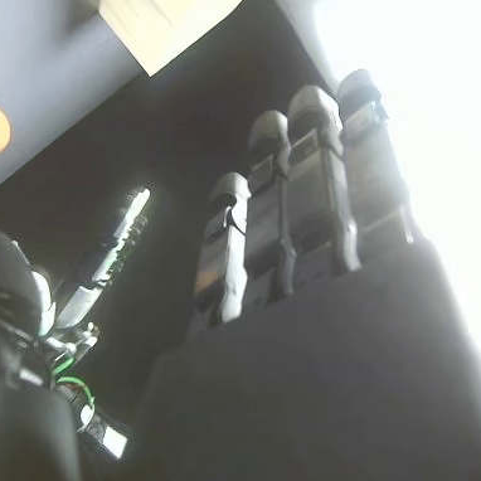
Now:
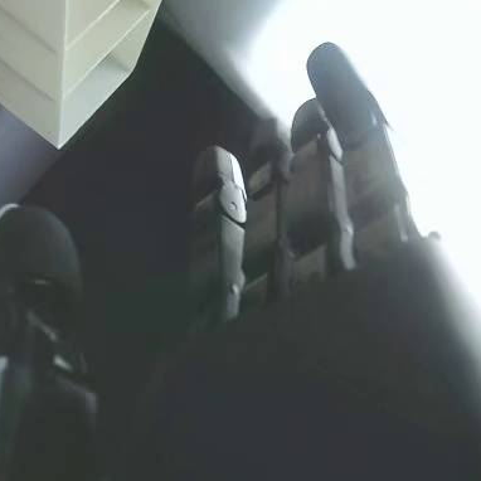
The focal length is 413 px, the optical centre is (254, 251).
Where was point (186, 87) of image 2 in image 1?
[260, 40]
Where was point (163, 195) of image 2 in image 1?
[215, 145]
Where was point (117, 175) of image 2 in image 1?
[174, 117]
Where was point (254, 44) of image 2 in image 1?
[343, 7]
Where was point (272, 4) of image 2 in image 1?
out of view
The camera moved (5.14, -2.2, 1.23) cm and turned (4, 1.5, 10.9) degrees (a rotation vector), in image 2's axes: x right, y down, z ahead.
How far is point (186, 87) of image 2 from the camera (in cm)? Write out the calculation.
Match in image 1: (260, 40)
Lens distortion: small
With the camera's turn undone = (260, 40) rotated by (-4, -1.5, -10.9) degrees = (213, 78)
Shift in x = 213 - 186 = 27 px
Pixels from centre = 213 - 254 = -41 px
Depth = (focal length * move right - pixels from centre * move ahead) / shift = (413 * 5.14 - (-41) * 1.23) / 27 = (2122.82 - (-50.43)) / 27 = 2173.25 / 27 = 80.5 cm
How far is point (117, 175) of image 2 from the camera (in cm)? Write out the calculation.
Match in image 1: (174, 117)
Lens distortion: small
With the camera's turn undone = (174, 117) rotated by (-4, -1.5, -10.9) degrees = (143, 166)
Shift in x = 143 - 117 = 26 px
Pixels from centre = 143 - 254 = -111 px
Depth = (focal length * move right - pixels from centre * move ahead) / shift = (413 * 5.14 - (-111) * 1.23) / 26 = (2122.82 - (-136.53)) / 26 = 2259.35 / 26 = 86.9 cm
